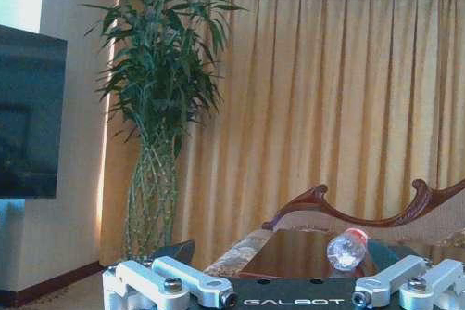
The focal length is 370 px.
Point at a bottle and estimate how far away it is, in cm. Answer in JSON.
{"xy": [347, 248], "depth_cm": 68.5}
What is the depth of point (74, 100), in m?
2.612
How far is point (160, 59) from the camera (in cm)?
210.4
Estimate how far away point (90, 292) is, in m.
2.535
